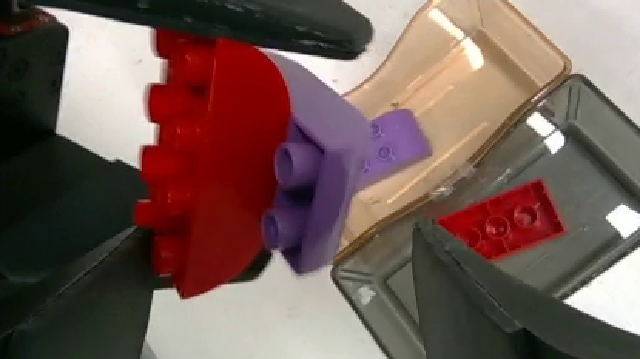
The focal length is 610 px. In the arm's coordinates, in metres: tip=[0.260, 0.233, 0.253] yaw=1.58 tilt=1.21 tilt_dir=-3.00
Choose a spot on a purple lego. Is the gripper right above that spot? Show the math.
Purple lego: pixel (321, 154)
Where the gripper would land: (284, 237)
Error right in the picture ~ 0.018 m
Error up in the picture ~ 0.012 m
Picture right, in the arm's axes = (cos(yaw), sin(yaw)) = (cos(1.58), sin(1.58)) = (-0.009, 1.000)
Picture up, in the arm's axes = (-sin(yaw), cos(yaw)) = (-1.000, -0.009)
Move = error right * picture right + error up * picture up = 0.018 * (-0.009, 1.000) + 0.012 * (-1.000, -0.009) = (-0.012, 0.018) m
New position = tip + move = (0.260, 0.233) + (-0.012, 0.018) = (0.248, 0.251) m
Distance to move = sqrt((-0.012)**2 + 0.018**2) = 0.022 m
Lined up (within 0.02 m)? 0.022 >= 0.02, so no
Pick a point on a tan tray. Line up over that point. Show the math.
Tan tray: pixel (468, 65)
Where the gripper would land: (284, 237)
Error right in the picture ~ 0.034 m
Error up in the picture ~ 0.143 m
Picture right, in the arm's axes = (cos(yaw), sin(yaw)) = (cos(1.58), sin(1.58)) = (-0.009, 1.000)
Picture up, in the arm's axes = (-sin(yaw), cos(yaw)) = (-1.000, -0.009)
Move = error right * picture right + error up * picture up = 0.034 * (-0.009, 1.000) + 0.143 * (-1.000, -0.009) = (-0.143, 0.033) m
New position = tip + move = (0.260, 0.233) + (-0.143, 0.033) = (0.117, 0.266) m
Distance to move = sqrt((-0.143)**2 + 0.033**2) = 0.147 m
Lined up before the move (within 0.02 m)? 0.147 >= 0.02, so no
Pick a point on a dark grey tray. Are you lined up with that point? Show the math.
Dark grey tray: pixel (616, 185)
Where the gripper would land: (284, 237)
Error right in the picture ~ 0.107 m
Error up in the picture ~ 0.059 m
Picture right, in the arm's axes = (cos(yaw), sin(yaw)) = (cos(1.58), sin(1.58)) = (-0.009, 1.000)
Picture up, in the arm's axes = (-sin(yaw), cos(yaw)) = (-1.000, -0.009)
Move = error right * picture right + error up * picture up = 0.107 * (-0.009, 1.000) + 0.059 * (-1.000, -0.009) = (-0.060, 0.106) m
New position = tip + move = (0.260, 0.233) + (-0.060, 0.106) = (0.200, 0.339) m
Distance to move = sqrt((-0.060)**2 + 0.106**2) = 0.122 m
Lined up (within 0.02 m)? 0.122 >= 0.02, so no
